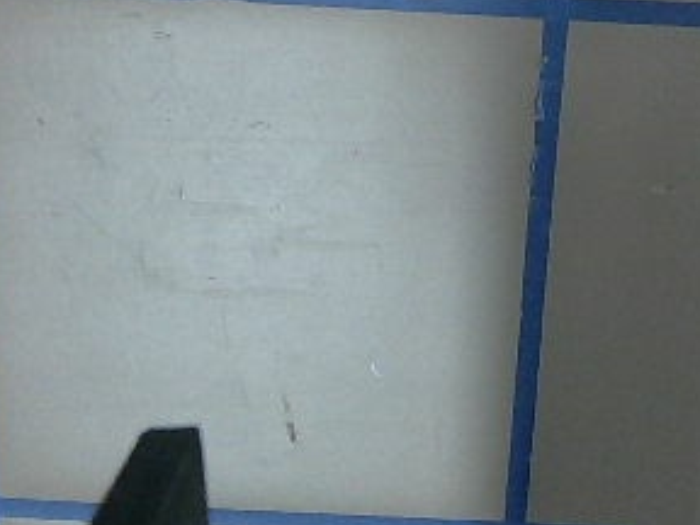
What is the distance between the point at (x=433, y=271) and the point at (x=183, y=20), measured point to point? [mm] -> 146 mm
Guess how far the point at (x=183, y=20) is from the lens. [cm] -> 46.1 cm
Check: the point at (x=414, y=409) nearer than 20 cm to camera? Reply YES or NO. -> NO
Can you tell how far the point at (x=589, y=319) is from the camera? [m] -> 0.476 m
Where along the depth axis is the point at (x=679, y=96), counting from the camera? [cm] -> 44.9 cm
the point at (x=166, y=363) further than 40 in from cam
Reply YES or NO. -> NO
